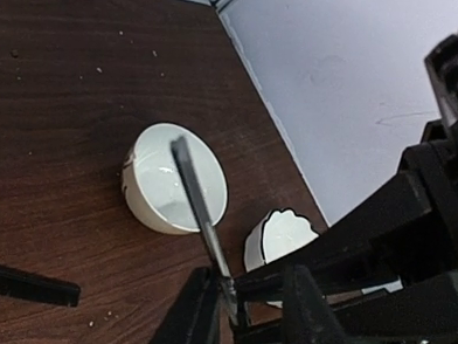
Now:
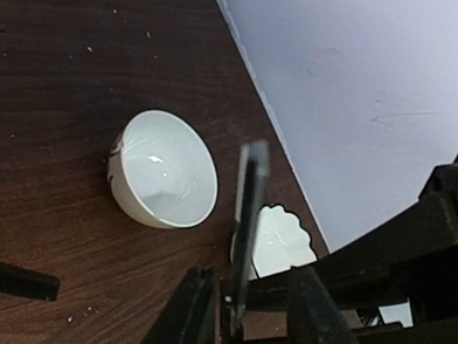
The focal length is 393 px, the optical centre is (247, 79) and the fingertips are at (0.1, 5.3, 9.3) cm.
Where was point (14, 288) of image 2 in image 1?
[37, 295]
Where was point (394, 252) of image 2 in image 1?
[372, 227]
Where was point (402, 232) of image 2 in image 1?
[377, 209]
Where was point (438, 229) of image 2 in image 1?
[409, 203]
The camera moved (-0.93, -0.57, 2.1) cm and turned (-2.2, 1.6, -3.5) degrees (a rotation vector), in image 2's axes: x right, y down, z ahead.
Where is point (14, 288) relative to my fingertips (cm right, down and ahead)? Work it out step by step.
In image 1: (37, 295)
Lens distortion: too large to triangulate
Estimated depth: about 24.0 cm
Right of the camera: about -18.1 cm
Down from the camera: about 16.2 cm
From the fingertips = (right, down, depth) - fingertips = (-18.1, 16.2, 24.0) - (0.1, 5.3, 9.3) = (-18.2, 10.9, 14.7) cm
Between the fingers? no
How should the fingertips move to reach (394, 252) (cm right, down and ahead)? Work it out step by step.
In image 1: (372, 227)
Lens distortion: too large to triangulate
Estimated depth: about 10.4 cm
Right of the camera: about 4.4 cm
Down from the camera: about 5.1 cm
From the fingertips = (right, down, depth) - fingertips = (4.4, 5.1, 10.4) - (0.1, 5.3, 9.3) = (4.3, -0.2, 1.1) cm
Between the fingers? maybe
